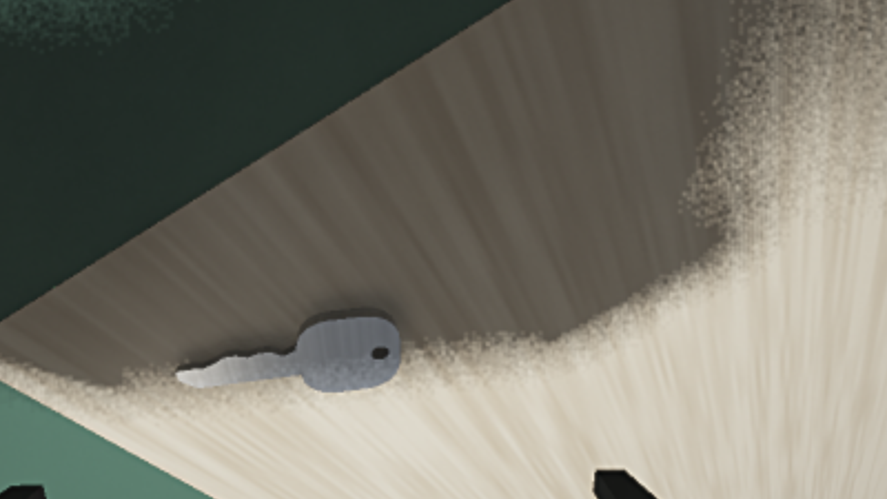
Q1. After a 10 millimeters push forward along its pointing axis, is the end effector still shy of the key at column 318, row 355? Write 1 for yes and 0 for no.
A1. 1

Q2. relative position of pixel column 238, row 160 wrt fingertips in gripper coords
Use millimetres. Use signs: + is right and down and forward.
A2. (-14, -51, +16)

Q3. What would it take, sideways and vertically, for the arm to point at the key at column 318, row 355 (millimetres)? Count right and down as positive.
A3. (-4, -10)

